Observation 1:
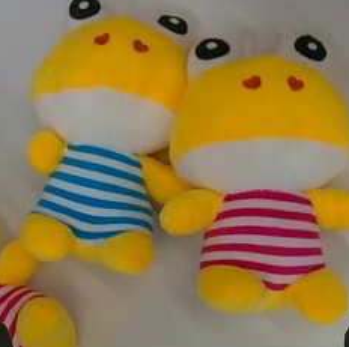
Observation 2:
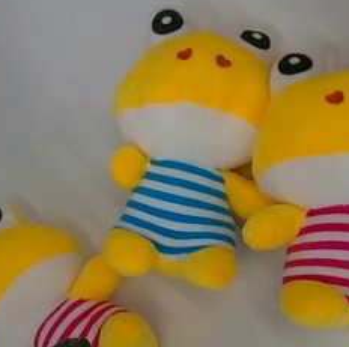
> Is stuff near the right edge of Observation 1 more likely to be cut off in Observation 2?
yes
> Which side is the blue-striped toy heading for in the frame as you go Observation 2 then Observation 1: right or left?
left
